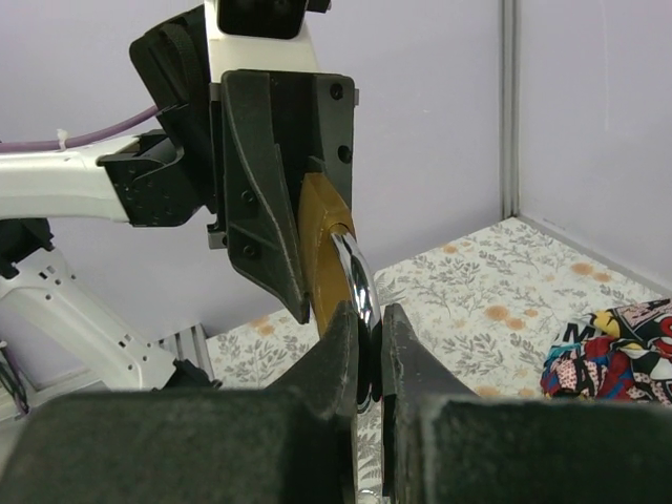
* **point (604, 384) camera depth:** 52.2 cm
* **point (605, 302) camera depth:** 70.8 cm
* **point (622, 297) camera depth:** 70.9 cm
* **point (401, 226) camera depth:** 96.6 cm
